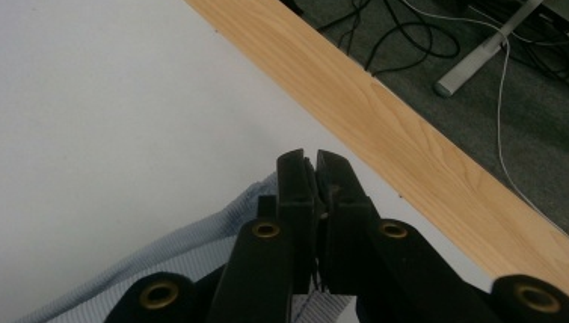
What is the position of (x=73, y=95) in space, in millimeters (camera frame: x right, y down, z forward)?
(-146, -45, 222)

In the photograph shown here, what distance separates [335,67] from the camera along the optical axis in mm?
316

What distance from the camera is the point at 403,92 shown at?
3.999 ft

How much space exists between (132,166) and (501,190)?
29.8 centimetres

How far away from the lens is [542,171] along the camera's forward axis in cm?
117.8

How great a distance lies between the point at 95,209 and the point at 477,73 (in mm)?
1528

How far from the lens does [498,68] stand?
140.2 cm

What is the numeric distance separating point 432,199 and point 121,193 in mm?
230

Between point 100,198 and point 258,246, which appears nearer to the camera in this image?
point 258,246

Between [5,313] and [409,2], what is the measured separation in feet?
5.61

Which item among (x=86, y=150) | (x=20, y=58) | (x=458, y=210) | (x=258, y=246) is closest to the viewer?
(x=258, y=246)

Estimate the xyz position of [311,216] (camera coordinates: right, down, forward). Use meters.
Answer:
(0.007, 0.013, 0.080)

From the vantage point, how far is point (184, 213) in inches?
7.91

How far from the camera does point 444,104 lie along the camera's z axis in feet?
4.05

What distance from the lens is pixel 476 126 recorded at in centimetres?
121.6

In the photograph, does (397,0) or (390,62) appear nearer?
(390,62)

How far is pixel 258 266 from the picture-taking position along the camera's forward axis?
6.1 centimetres

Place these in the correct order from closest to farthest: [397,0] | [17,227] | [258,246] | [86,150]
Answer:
[258,246] < [17,227] < [86,150] < [397,0]

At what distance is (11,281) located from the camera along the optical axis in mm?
165

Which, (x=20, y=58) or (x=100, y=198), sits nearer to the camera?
(x=100, y=198)

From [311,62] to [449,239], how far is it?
0.19 metres

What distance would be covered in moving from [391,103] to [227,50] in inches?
6.19

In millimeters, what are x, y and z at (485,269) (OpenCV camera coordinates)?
(151, 81, 248)
